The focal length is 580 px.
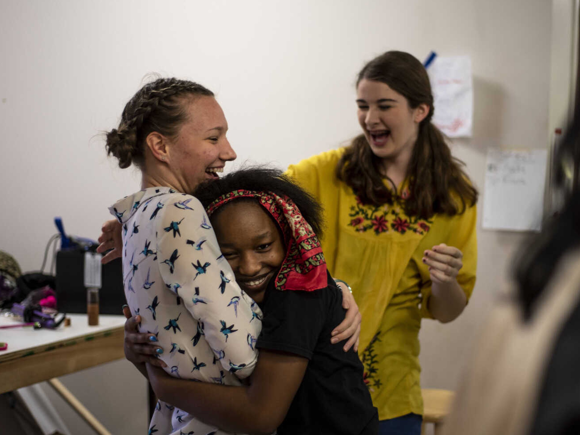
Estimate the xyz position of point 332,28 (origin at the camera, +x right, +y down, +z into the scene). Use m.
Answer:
(0.21, -0.91, 2.76)

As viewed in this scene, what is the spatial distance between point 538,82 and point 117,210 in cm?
206

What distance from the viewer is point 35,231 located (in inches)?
118

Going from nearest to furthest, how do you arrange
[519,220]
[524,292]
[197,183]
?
[524,292]
[197,183]
[519,220]

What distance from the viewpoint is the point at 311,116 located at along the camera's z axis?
2.79m

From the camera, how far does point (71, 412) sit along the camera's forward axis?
9.79ft

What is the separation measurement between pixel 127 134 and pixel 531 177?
1.93 meters

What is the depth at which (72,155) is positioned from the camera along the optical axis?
3013 millimetres

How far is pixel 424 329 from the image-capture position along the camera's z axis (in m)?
2.64

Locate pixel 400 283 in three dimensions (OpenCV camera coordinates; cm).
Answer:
(32, 19, 165)

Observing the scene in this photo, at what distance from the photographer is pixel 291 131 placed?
9.25 feet

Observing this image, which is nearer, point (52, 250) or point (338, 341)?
point (338, 341)

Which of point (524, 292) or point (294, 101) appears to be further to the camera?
point (294, 101)

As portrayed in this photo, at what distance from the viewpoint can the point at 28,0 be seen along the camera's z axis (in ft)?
9.64

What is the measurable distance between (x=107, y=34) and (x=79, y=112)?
426 mm

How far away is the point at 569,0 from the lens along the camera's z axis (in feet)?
7.70

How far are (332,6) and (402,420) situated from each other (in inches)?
77.4

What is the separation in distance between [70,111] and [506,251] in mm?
2252

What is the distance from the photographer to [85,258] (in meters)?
2.22

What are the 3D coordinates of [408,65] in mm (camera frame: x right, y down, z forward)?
(355, -455, 1713)

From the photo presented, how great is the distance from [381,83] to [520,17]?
1158mm

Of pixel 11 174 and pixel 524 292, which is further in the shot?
pixel 11 174

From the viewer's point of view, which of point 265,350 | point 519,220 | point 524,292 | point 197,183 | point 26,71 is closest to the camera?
point 524,292
